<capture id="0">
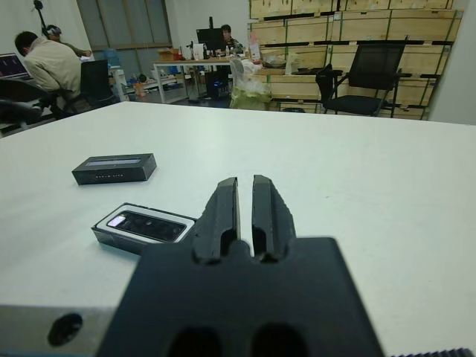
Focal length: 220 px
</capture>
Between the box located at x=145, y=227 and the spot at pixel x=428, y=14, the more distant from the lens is the spot at pixel x=428, y=14.
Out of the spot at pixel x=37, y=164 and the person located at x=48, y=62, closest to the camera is the spot at pixel x=37, y=164.
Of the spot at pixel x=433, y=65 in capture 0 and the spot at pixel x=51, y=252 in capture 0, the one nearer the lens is the spot at pixel x=51, y=252 in capture 0.
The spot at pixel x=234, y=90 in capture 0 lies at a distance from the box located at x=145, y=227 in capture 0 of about two hundred fifty-one centimetres.
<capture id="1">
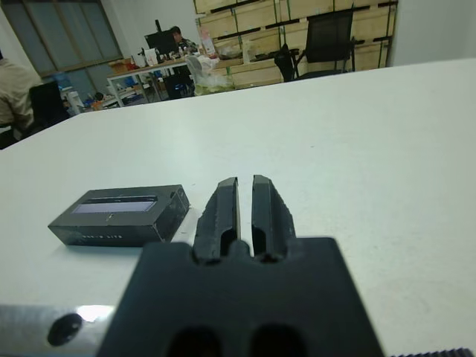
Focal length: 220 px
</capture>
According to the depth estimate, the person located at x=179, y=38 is three hundred fifty-eight centimetres from the camera.
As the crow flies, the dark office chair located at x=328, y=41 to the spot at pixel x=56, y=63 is four hundred twenty-eight centimetres.
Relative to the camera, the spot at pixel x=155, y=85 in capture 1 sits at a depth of three hundred eighty-four centimetres.
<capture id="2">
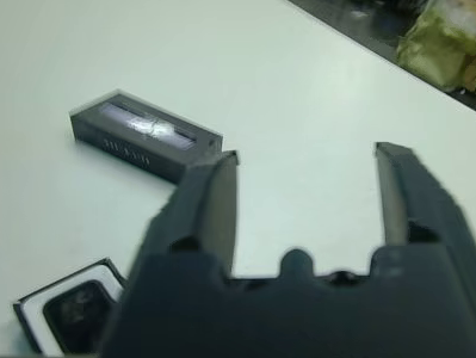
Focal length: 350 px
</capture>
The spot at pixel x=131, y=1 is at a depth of fifty-nine centimetres.
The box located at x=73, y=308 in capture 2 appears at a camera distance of twenty centimetres.
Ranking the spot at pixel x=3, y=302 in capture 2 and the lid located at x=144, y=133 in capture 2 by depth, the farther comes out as the lid located at x=144, y=133 in capture 2.
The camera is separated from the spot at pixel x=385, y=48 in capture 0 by one hundred eighty-six centimetres.
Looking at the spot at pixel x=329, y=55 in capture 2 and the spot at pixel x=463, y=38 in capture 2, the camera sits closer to the spot at pixel x=329, y=55 in capture 2.
